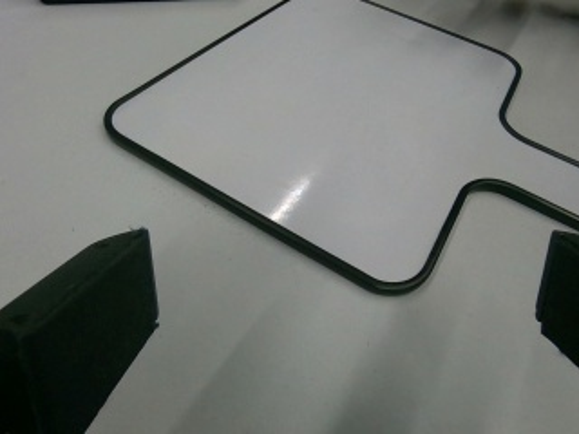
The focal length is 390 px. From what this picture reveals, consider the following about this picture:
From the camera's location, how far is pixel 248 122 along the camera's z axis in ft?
0.630

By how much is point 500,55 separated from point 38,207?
10.73 inches

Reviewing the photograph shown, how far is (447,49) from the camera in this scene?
0.247 m

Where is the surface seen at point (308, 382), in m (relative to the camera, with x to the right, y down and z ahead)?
(0.006, 0.052, 0.124)

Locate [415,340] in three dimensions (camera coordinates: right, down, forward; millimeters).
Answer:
(44, 43, 134)

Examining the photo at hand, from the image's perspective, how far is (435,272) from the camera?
0.493ft

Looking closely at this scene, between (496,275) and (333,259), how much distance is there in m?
0.066

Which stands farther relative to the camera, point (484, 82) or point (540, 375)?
point (484, 82)

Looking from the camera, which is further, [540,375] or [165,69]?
[165,69]

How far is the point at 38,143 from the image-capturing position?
7.01 inches

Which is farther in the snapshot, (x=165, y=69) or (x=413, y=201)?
(x=165, y=69)

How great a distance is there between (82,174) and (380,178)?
0.421 feet

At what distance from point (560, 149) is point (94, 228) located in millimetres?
226

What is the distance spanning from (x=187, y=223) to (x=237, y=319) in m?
0.045

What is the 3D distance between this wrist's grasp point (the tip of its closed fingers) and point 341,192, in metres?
0.059

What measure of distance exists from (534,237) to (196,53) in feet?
0.641

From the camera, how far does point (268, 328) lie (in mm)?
133

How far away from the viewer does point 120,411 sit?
0.116m

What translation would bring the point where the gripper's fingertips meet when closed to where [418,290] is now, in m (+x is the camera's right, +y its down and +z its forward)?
(0.033, 0.020, 0.032)

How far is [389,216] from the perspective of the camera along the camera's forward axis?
0.163 meters

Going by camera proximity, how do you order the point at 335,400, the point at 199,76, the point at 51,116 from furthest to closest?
the point at 199,76, the point at 51,116, the point at 335,400

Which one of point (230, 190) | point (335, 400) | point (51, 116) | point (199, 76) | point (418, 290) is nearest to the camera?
point (335, 400)

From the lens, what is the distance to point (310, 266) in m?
0.148

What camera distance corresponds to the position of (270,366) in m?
0.126

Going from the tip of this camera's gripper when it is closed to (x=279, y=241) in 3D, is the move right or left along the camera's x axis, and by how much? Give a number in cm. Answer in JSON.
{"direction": "left", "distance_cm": 2.0}

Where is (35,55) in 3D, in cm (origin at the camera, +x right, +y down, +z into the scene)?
(-13.6, -8.7, 21.7)

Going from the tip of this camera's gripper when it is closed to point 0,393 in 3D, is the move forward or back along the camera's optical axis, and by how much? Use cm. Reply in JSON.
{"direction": "back", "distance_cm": 5.9}
